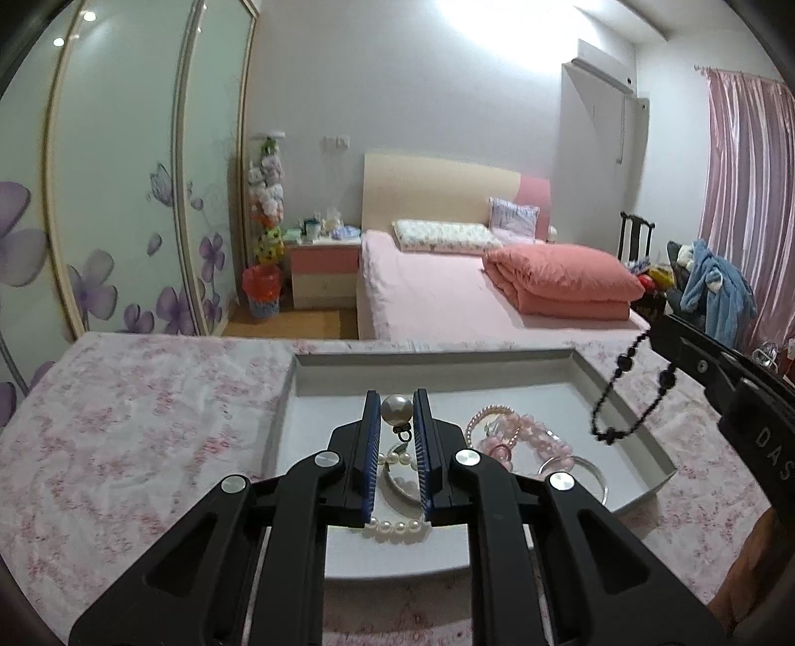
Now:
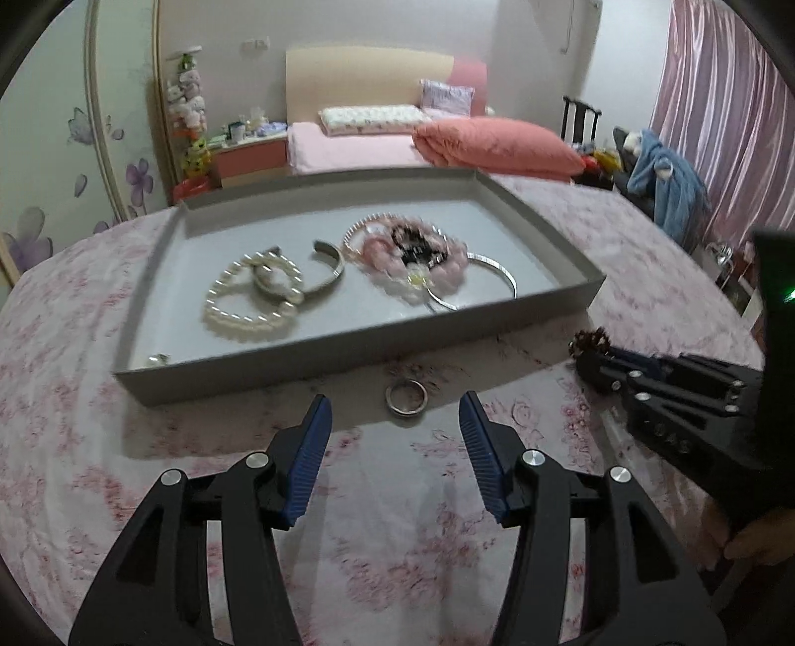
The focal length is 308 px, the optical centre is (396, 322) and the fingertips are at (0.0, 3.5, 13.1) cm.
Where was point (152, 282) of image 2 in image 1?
[278, 450]
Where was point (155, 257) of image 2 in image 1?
[277, 422]
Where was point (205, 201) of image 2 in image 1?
[315, 360]
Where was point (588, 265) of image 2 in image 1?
[667, 460]
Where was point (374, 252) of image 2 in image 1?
[497, 457]
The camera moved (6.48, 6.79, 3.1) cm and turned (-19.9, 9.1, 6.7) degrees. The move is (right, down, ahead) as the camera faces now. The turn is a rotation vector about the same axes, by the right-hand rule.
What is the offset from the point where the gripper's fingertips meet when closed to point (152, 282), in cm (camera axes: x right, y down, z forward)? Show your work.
In image 1: (278, 450)
Lens distortion: too large to triangulate
Depth by eye ≈ 16.7 cm
Right of the camera ≈ -17.5 cm
Down from the camera ≈ -2.9 cm
From the fingertips = (right, down, depth) - fingertips = (-17.5, -2.9, 16.7) - (0.0, 3.5, 13.1) = (-17.5, -6.4, 3.6) cm
Between the fingers? no
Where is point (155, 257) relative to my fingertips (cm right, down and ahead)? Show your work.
In image 1: (277, 422)
Lens distortion: too large to triangulate
Depth by eye ≈ 17.3 cm
Right of the camera ≈ -18.1 cm
Down from the camera ≈ -4.9 cm
From the fingertips = (right, down, depth) - fingertips = (-18.1, -4.9, 17.3) - (0.0, 3.5, 13.1) = (-18.1, -8.4, 4.2) cm
Between the fingers? no
